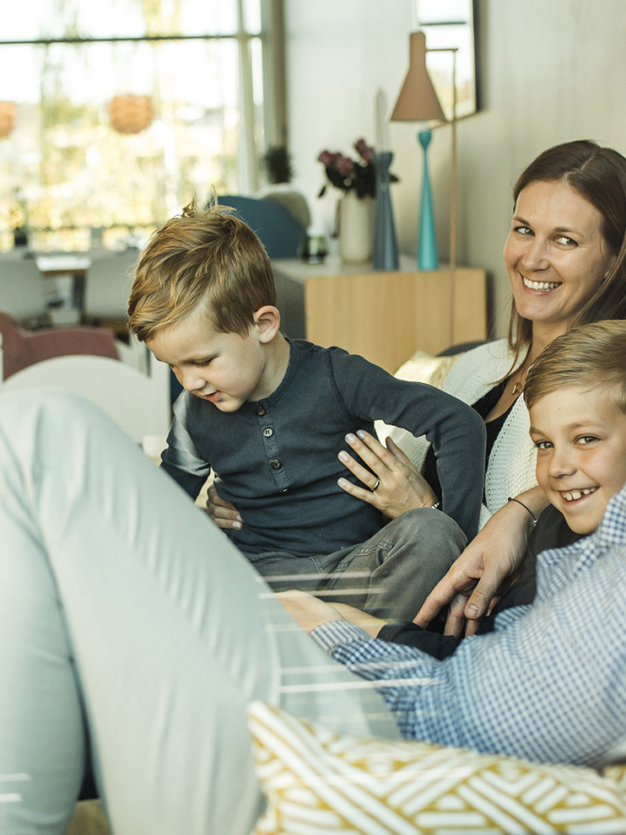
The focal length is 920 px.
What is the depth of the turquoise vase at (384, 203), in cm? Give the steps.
Edges: (380, 151), (387, 270)
Physical size ≈ 17.2 cm
Size in the image = sqrt((387 - 380)^2 + (270 - 151)^2) = 119 px
Distance = focal length * physical size / size in the image = 920 * 17.2 / 119 = 133.0 cm
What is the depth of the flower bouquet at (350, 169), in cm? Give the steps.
Edges: (359, 138), (359, 198)
Physical size ≈ 12.9 cm
Size in the image = 198 - 138 = 60 px
Distance = focal length * physical size / size in the image = 920 * 12.9 / 60 = 197.8 cm
